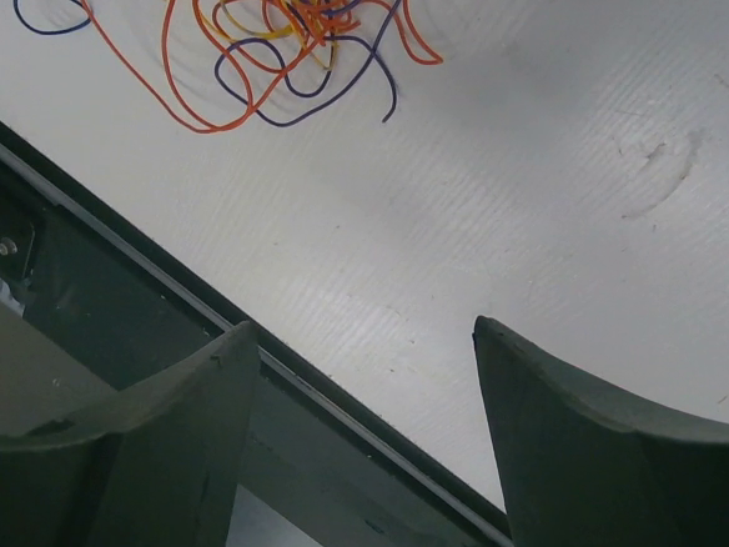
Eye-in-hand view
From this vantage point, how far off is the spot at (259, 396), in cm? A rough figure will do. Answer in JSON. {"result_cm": 37}
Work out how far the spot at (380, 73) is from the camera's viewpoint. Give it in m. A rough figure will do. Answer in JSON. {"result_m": 0.23}
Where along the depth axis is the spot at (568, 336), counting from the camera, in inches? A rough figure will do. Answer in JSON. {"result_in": 10}
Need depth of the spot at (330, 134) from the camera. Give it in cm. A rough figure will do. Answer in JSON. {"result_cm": 25}
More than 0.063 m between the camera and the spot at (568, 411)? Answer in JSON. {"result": true}
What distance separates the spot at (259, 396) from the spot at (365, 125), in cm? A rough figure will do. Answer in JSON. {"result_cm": 22}
